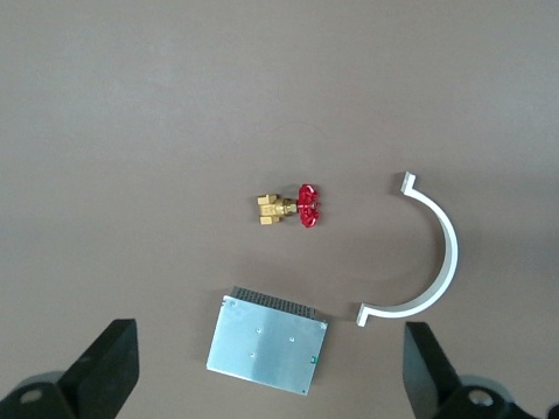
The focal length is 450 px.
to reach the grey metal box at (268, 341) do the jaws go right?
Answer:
No.
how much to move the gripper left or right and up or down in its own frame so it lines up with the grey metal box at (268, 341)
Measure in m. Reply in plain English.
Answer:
It's 0.027 m left and 0.172 m down.
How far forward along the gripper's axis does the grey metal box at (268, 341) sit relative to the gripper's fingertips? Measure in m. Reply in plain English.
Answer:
Around 0.370 m forward.
